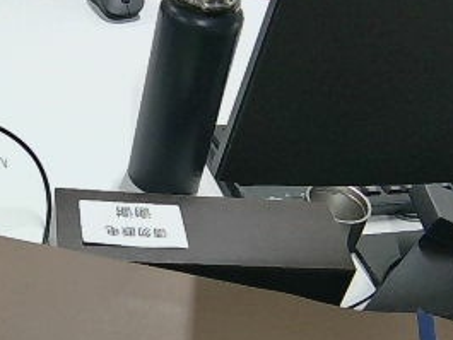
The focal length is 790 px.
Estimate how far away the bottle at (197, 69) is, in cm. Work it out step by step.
Physical span: about 6.6 cm
Endpoints: (149, 60), (226, 75)
Apparent span = sqrt((226 - 149)^2 + (75 - 60)^2) = 78 px
Distance from the camera = focal length * physical span / apparent span = 790 * 6.6 / 78 = 66.8 cm
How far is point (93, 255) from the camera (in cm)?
51.4
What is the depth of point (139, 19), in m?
1.003
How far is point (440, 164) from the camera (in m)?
0.573
